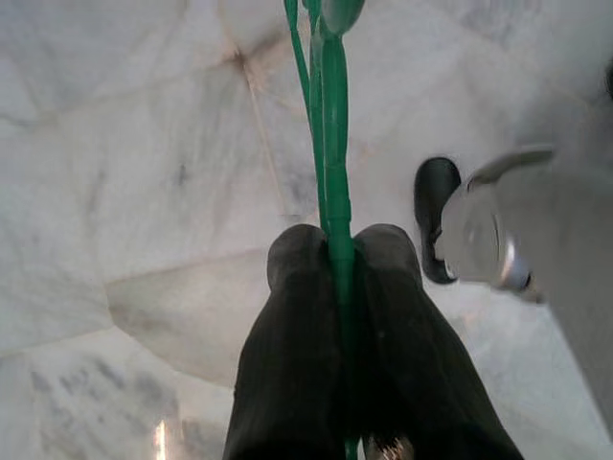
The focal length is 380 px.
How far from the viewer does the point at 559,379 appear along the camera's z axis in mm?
595

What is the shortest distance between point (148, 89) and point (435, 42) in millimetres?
472

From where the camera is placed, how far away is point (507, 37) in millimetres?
550

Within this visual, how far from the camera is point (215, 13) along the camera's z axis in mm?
608

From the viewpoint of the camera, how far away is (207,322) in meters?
0.668

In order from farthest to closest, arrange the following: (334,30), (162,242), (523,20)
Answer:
1. (162,242)
2. (523,20)
3. (334,30)

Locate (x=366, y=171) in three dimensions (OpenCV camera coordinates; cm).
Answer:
(9.3, -9.7, 59.6)

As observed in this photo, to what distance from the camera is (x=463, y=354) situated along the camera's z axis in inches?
2.59

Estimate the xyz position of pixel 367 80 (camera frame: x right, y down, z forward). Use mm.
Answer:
(94, -237, 593)

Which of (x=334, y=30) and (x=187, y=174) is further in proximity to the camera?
(x=187, y=174)

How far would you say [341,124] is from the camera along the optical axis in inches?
3.29

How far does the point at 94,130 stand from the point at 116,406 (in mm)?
514

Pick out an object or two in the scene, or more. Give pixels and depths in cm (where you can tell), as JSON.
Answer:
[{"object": "thin green plastic hanger", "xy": [330, 144]}, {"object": "white marble tile floor", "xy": [144, 191], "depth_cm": 66.3}]

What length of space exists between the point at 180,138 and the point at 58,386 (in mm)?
539

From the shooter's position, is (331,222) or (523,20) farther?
(523,20)

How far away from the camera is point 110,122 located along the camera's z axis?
67.0 centimetres

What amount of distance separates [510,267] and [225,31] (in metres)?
0.569

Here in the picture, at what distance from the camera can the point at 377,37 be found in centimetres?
57.9
